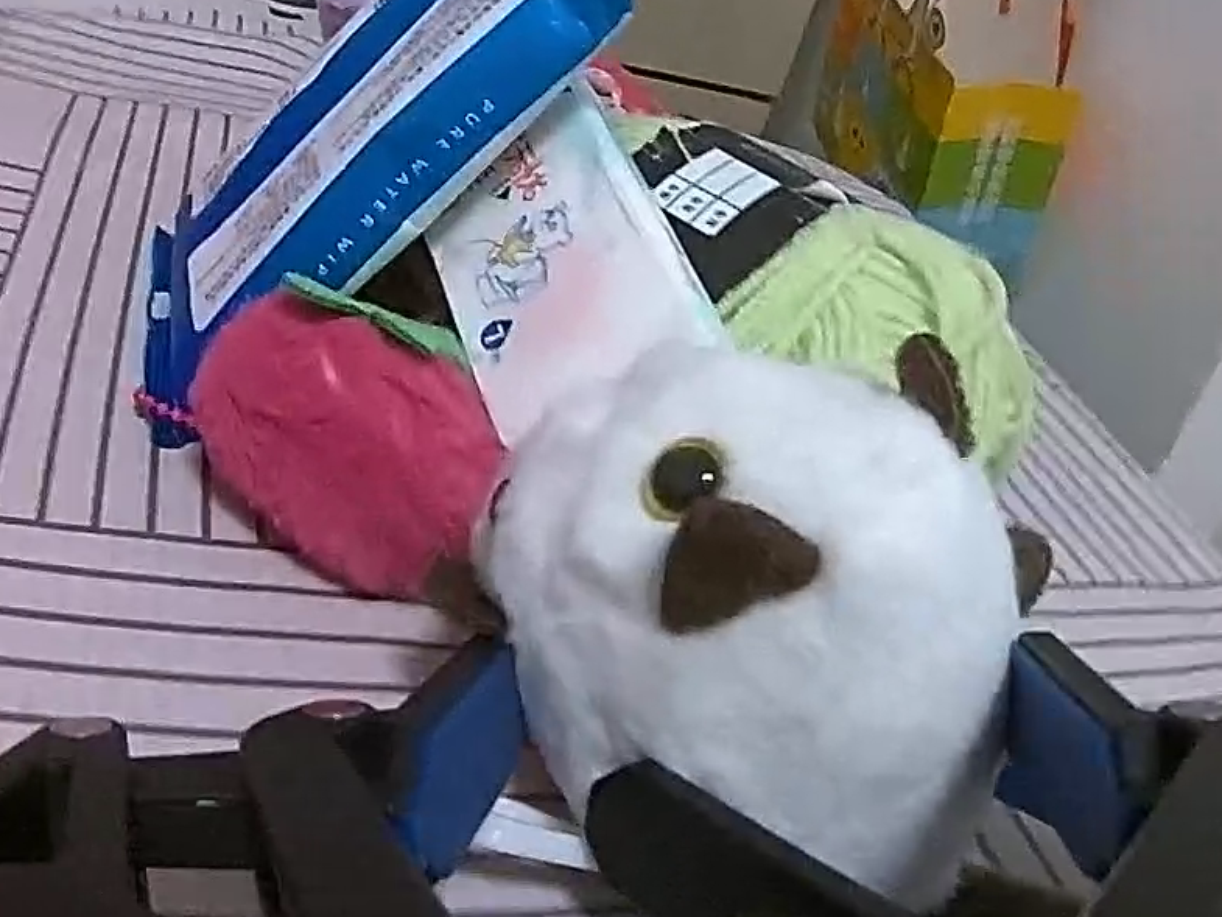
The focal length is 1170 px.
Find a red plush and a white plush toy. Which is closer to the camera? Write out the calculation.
Red plush: at (358, 444), depth ≈ 17.8 cm
White plush toy: at (757, 578), depth ≈ 13.1 cm
Depths: 13.1 < 17.8
Closer to the camera: white plush toy
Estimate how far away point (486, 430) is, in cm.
19.4
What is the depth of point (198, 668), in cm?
15.6
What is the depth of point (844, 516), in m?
0.134
